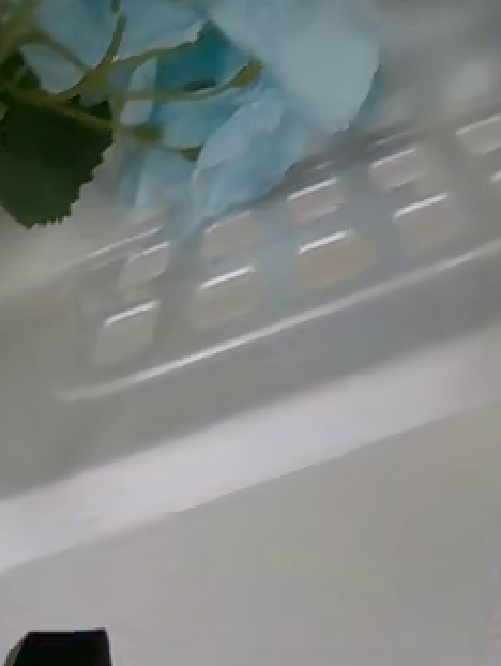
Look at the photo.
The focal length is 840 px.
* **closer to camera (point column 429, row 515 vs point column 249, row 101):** point column 249, row 101
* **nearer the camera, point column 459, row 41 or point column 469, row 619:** point column 459, row 41
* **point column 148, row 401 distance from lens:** 17.1 cm
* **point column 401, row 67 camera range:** 23.0 cm
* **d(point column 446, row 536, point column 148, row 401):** 16.8 cm
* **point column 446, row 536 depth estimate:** 30.1 cm
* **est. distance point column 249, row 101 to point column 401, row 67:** 4.7 cm
